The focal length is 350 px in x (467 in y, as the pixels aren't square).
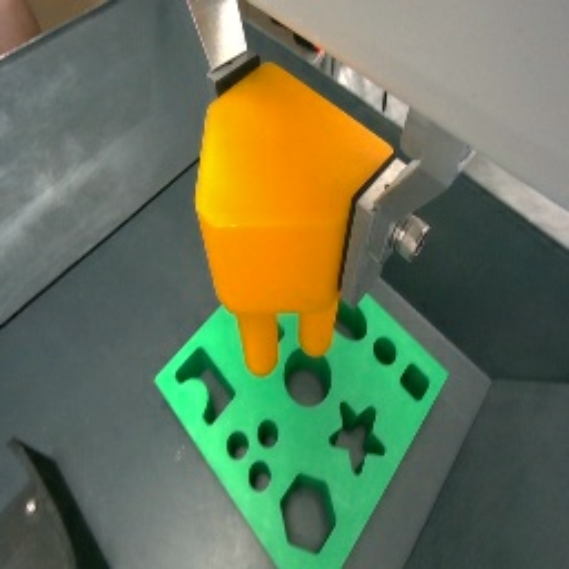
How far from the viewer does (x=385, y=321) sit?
40.5cm

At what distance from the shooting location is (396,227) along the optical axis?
0.119 metres

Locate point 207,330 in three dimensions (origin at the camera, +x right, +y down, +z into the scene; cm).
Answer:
(-8.1, 3.9, 39.9)

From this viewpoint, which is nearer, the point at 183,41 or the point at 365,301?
the point at 365,301

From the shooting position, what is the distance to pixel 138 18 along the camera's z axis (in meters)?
0.517

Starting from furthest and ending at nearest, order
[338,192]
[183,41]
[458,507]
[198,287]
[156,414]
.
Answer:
[183,41]
[198,287]
[156,414]
[458,507]
[338,192]

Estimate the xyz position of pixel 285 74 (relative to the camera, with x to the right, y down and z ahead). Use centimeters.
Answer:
(0.3, -7.0, 15.3)

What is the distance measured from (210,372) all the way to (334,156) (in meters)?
0.337

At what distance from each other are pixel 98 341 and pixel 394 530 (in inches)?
15.36

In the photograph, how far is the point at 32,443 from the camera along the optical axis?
394 mm

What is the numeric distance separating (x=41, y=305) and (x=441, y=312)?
0.532 meters

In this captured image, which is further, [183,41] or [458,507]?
[183,41]

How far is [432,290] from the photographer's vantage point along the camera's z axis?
0.437 metres

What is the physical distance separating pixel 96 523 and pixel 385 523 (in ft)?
0.998

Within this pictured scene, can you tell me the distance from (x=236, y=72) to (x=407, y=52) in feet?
0.326

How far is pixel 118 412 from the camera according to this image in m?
0.409

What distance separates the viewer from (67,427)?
40.1cm

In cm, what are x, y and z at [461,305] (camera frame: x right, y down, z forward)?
(22.1, 1.9, 41.6)

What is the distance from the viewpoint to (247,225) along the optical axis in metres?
0.116

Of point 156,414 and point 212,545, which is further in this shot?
point 156,414

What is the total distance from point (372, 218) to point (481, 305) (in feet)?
1.153

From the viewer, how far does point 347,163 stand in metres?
0.125

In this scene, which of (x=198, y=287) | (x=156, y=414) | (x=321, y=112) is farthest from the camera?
(x=198, y=287)
